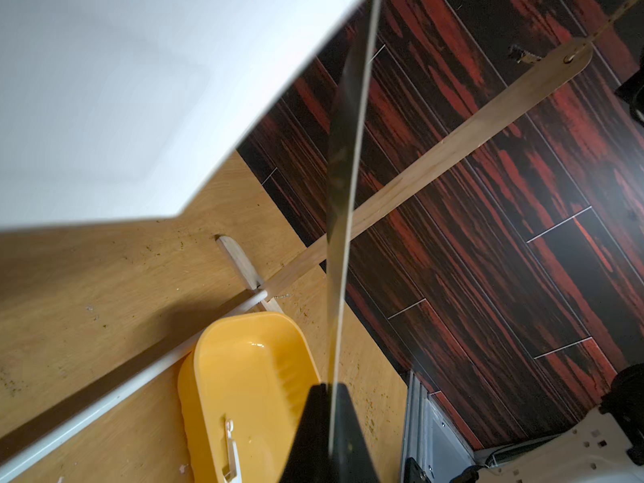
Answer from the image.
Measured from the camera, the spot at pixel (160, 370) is 27.0 cm away.
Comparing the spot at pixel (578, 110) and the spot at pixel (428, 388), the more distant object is the spot at pixel (428, 388).
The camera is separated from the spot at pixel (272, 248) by 53.8 cm.
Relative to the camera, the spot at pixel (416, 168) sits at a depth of 29.1 cm.
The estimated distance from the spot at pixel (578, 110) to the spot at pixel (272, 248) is 56.4 cm.
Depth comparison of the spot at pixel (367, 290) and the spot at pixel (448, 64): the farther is the spot at pixel (367, 290).
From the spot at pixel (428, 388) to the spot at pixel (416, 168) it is 60.3 cm.
